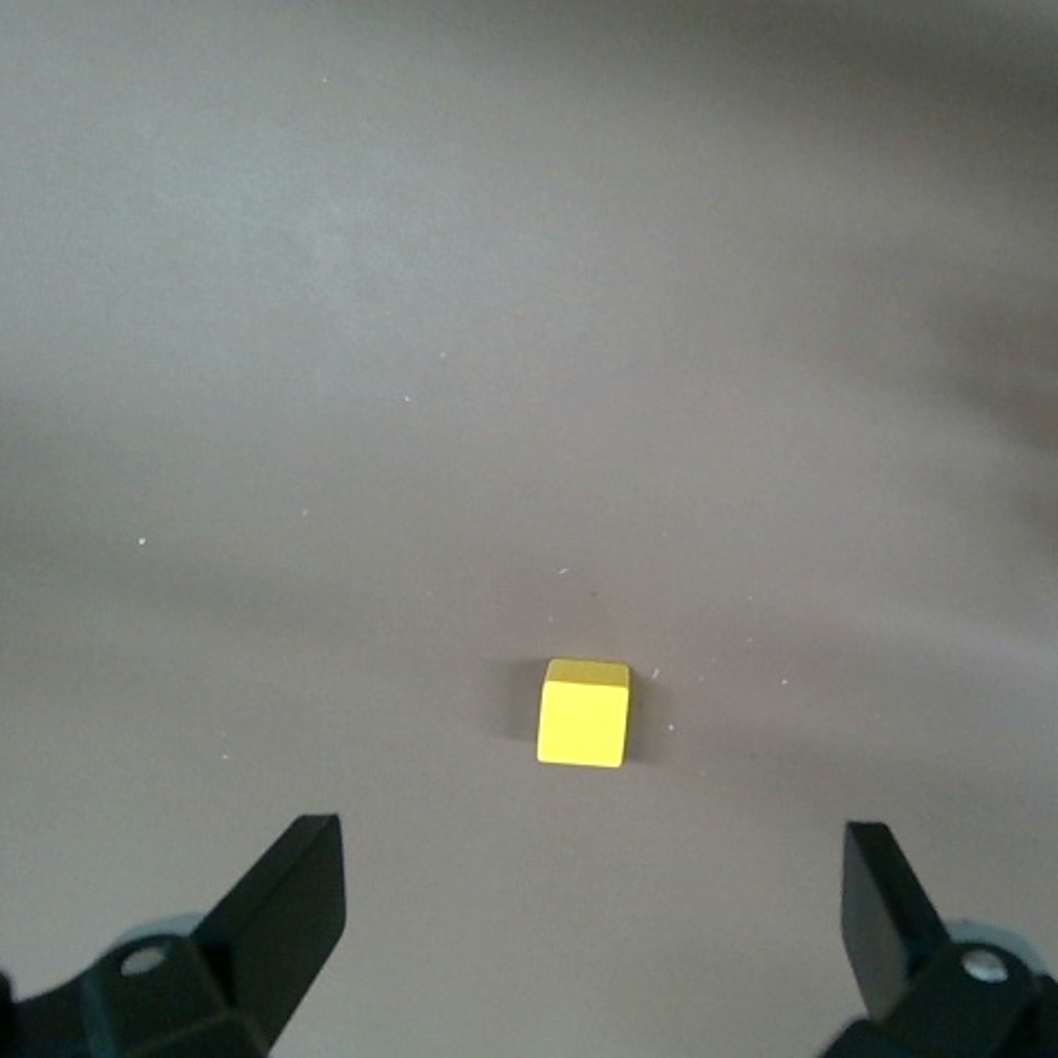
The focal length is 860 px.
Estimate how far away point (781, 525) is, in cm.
53.0
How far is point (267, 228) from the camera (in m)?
0.51
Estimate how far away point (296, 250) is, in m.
0.51
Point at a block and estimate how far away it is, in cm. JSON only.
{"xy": [585, 713], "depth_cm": 49.5}
